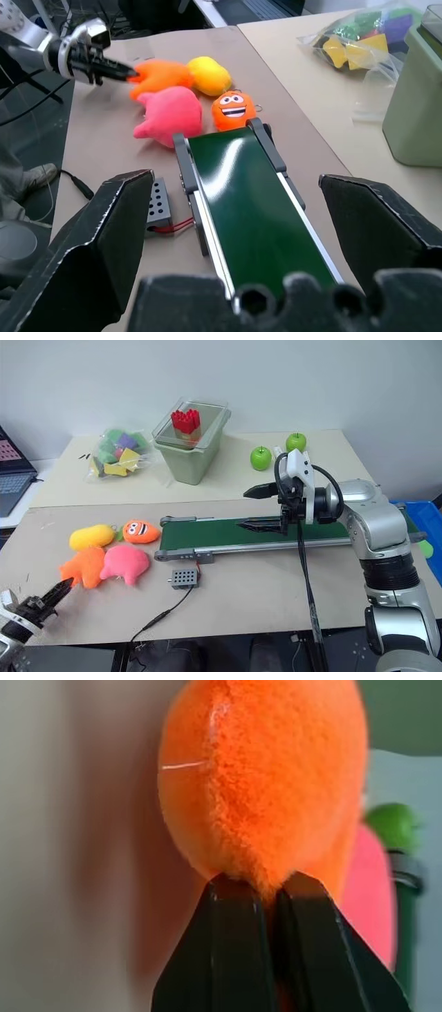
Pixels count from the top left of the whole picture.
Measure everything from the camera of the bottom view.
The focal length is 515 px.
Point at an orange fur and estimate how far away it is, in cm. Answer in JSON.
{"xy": [262, 780], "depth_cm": 8.7}
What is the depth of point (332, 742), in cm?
9.4
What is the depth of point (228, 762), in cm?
8.6
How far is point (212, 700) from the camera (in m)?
0.09
